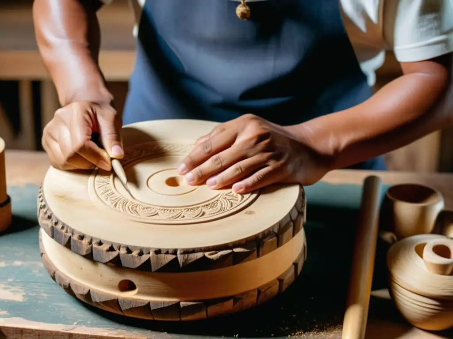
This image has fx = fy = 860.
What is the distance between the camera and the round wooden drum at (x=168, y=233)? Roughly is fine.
Roughly 98 centimetres.
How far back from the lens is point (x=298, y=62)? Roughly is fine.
Roughly 130 centimetres from the viewpoint.
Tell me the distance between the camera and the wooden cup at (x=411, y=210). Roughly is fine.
Roughly 112 centimetres from the viewpoint.
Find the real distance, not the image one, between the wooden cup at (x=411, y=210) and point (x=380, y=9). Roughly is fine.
28 centimetres or so.
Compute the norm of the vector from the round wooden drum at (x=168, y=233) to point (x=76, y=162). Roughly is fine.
Straight line: 19 centimetres.
